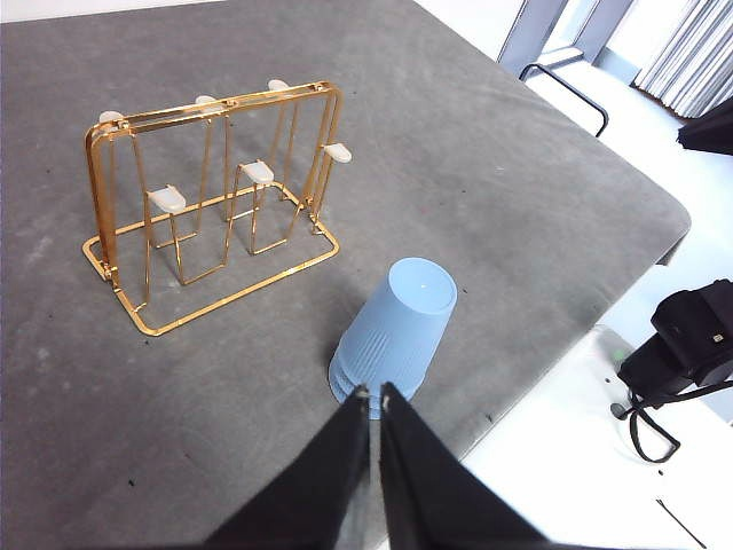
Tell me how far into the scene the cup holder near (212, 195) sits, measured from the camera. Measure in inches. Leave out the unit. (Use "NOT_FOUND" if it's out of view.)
23.9

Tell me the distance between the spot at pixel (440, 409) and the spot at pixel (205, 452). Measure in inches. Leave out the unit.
8.6

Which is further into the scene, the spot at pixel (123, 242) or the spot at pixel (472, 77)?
spot at pixel (472, 77)

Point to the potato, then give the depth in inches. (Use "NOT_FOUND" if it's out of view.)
NOT_FOUND

